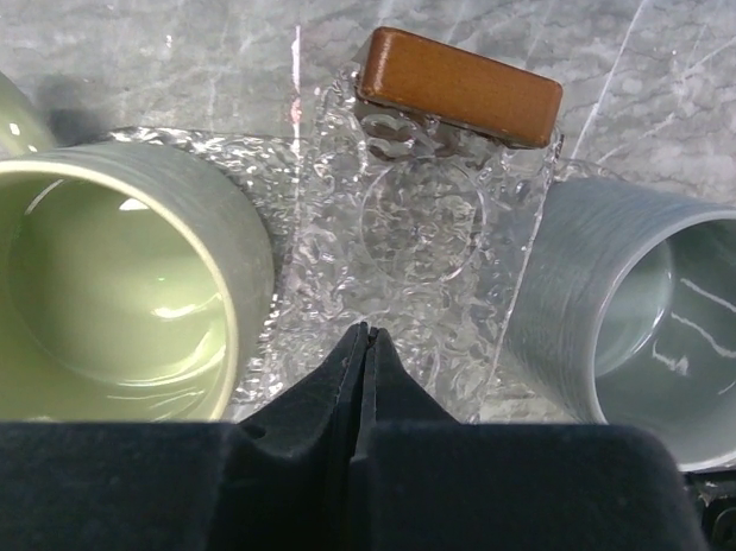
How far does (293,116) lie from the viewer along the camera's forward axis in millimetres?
213

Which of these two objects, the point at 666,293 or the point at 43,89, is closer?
the point at 43,89

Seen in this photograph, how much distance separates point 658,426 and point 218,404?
162mm

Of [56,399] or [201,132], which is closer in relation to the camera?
[56,399]

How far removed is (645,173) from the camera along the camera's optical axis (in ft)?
0.80

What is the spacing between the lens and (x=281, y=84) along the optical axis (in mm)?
209

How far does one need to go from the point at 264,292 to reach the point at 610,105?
0.584 feet

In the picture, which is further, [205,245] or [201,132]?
[201,132]

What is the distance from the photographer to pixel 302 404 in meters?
0.09

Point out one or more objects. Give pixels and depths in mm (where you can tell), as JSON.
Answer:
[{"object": "clear tray", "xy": [423, 227]}, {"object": "grey mug", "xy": [694, 330], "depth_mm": 218}]

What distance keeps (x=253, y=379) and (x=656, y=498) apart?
21.7 centimetres

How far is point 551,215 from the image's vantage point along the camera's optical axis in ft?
0.67

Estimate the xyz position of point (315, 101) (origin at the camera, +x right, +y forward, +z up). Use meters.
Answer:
(-0.021, 0.213, 0.072)

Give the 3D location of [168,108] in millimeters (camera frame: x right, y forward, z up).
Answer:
(-78, 205, 66)

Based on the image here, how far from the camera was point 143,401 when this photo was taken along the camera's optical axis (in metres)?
0.22

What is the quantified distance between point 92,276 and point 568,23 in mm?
230

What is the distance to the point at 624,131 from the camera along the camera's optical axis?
0.24 m

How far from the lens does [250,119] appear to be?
0.690 feet
